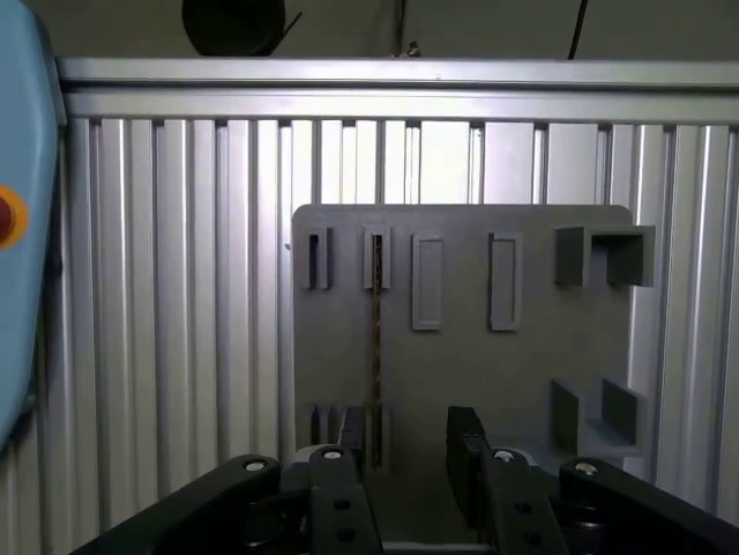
What's the range from the camera to the spot at pixel (375, 24)? Answer in a sentence.
=> It's 1054 millimetres away.
At what distance from the camera does the grey tray at (520, 383) appear? Answer in a sentence.
=> I'd say 282 millimetres.
Which has more distance from the camera: the spot at pixel (320, 530) or the spot at pixel (166, 433)? Answer in a sentence.
=> It's the spot at pixel (166, 433).
Estimate the camera's range to the spot at pixel (696, 486). Answer in a sentence.
=> The depth is 291 millimetres.
Guess how far the spot at pixel (405, 220) is from the lens. Answer in a sentence.
=> I'd say 275 millimetres.
What's the spatial distance between the spot at pixel (696, 486) and the grey tray at (520, 383)? Tell me briefly.
=> approx 137 millimetres
